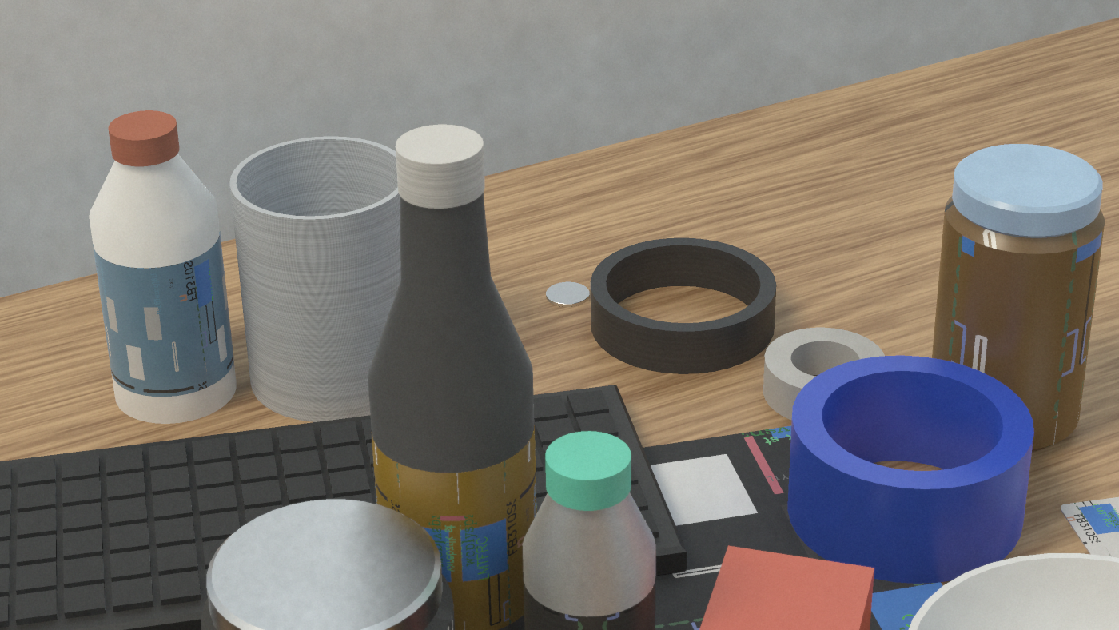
depth of the mug at (316, 270) - 97 centimetres
the spot at (150, 316) distance from viewpoint - 99 centimetres
the coin at (567, 294) z distance from camera - 111 centimetres
distance from camera to the spot at (1037, 109) - 129 centimetres
the mug at (316, 270) to the coin at (567, 294) straight line - 18 centimetres
distance from camera to the bottle at (589, 542) - 76 centimetres
the spot at (729, 472) distance to camera - 97 centimetres
